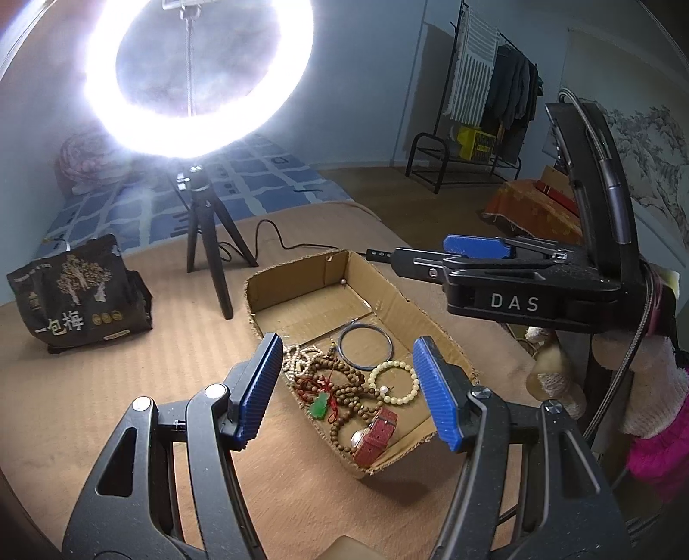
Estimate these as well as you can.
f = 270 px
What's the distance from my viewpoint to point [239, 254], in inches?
17.7 inches.
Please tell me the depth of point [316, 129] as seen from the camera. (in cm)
157.9 centimeters.
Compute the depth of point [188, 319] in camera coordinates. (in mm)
326 millimeters.
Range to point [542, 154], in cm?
222.6 centimeters.
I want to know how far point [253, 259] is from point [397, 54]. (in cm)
193.1 centimeters.
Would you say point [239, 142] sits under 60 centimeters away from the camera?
Nope.
